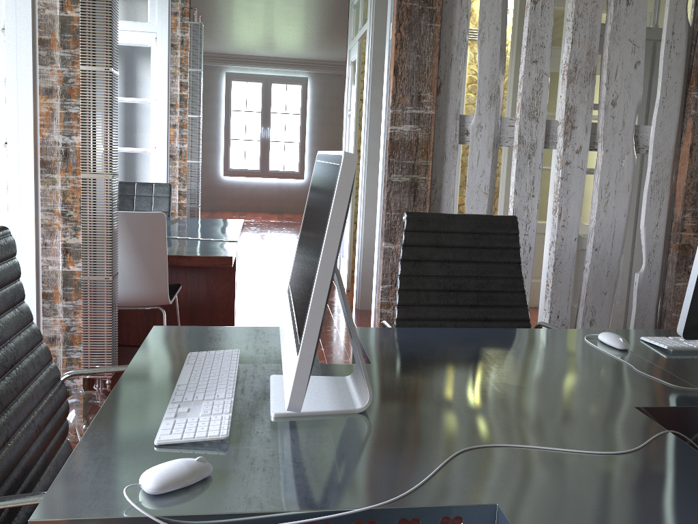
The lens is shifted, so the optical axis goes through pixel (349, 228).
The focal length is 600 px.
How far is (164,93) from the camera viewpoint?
5277 mm

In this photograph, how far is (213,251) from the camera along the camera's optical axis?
3.27 metres

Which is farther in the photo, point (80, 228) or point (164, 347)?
point (80, 228)

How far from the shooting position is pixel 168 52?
207 inches

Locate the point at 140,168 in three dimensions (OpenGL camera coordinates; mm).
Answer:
(-1960, 558, -5681)

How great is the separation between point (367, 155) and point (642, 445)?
12.3 feet

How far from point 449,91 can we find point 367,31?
243 centimetres

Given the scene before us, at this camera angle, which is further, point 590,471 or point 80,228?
point 80,228

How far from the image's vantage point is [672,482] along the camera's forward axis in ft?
3.06

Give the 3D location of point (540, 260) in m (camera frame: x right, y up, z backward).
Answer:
(1.62, -0.28, -5.10)

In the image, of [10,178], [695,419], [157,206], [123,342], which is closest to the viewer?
[695,419]

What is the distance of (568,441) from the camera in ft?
3.47

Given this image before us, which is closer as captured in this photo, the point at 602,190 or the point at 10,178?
the point at 10,178

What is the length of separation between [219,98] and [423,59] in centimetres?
992

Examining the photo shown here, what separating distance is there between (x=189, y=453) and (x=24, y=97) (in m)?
1.82

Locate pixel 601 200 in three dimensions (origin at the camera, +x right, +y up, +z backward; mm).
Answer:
(1069, 115, -2554)

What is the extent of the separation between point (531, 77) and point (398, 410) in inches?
68.3

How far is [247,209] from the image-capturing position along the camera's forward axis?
473 inches

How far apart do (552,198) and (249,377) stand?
328 cm

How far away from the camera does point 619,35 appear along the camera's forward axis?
2.47 m

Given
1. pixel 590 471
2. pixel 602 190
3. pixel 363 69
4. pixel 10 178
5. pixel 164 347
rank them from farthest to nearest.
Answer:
1. pixel 363 69
2. pixel 602 190
3. pixel 10 178
4. pixel 164 347
5. pixel 590 471

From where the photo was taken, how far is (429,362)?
1.43 metres

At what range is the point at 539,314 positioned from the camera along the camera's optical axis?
4.24 metres
